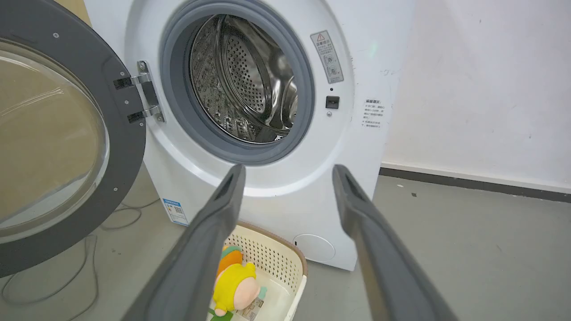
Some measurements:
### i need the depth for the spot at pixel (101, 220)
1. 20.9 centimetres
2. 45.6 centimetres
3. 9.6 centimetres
2. 45.6 centimetres

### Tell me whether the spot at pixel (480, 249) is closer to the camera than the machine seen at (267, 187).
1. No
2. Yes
1. No

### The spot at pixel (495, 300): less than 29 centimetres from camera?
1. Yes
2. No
2. No

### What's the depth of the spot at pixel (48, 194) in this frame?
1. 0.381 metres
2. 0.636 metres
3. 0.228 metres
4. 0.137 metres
1. 0.381 metres

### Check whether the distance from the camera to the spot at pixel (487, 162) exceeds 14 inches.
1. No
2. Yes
2. Yes

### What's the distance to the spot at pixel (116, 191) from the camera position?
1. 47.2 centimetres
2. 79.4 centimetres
1. 47.2 centimetres

